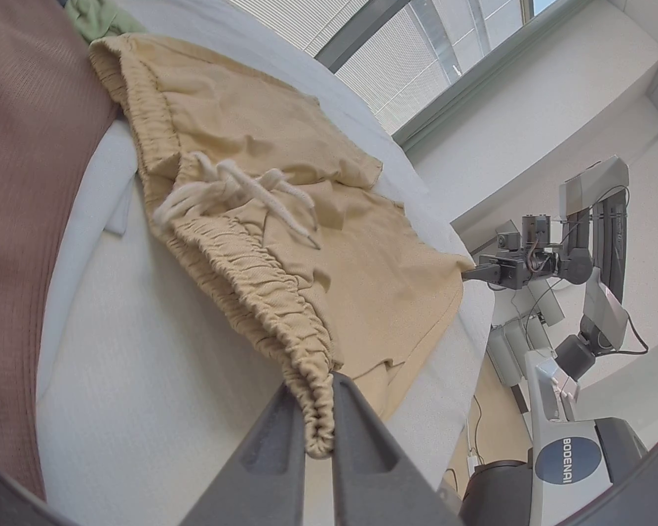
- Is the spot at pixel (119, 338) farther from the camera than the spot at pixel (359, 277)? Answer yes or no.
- no
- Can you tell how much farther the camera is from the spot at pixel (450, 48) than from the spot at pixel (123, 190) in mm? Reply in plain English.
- My estimate is 1228 mm.
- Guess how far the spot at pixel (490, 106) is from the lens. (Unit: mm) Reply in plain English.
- It's 1592 mm away.
